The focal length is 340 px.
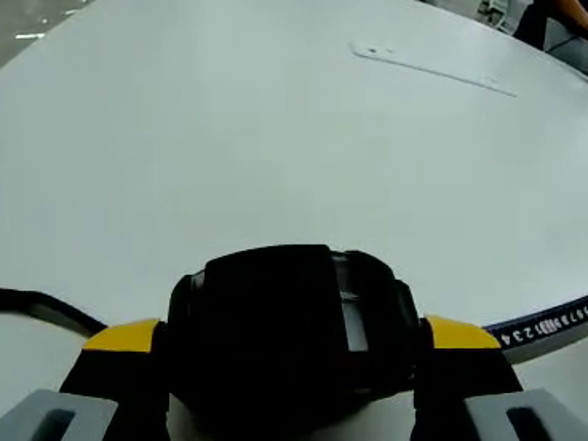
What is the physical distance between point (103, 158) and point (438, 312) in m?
0.25

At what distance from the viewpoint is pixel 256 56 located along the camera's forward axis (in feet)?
1.17

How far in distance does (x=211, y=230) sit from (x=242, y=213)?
2.4 cm

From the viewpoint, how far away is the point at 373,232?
21.8 cm

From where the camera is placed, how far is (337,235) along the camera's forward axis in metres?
0.21

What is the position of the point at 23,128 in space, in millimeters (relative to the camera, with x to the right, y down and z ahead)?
(-236, -68, 215)

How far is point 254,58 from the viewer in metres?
0.35

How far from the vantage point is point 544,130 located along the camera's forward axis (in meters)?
0.40

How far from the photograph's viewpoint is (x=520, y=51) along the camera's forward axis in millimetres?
761

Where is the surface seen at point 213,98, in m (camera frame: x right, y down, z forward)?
(-0.074, -0.109, 0.285)

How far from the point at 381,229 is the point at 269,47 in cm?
28.8

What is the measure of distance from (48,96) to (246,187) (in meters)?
0.23

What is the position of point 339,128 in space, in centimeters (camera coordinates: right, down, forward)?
(4.0, -8.0, 28.7)

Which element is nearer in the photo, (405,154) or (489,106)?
(405,154)

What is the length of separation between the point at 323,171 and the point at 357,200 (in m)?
0.03

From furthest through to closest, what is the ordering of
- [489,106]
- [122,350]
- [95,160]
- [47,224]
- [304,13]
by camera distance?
[304,13] > [489,106] > [95,160] > [47,224] > [122,350]

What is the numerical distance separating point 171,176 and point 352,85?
0.23 m

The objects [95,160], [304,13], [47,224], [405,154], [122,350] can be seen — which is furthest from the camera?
[304,13]

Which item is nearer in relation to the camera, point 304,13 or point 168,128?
point 168,128

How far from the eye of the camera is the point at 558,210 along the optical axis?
0.27m

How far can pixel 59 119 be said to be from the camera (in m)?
0.23

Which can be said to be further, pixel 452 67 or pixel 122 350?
pixel 452 67

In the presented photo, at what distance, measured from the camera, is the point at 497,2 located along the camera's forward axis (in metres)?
3.25
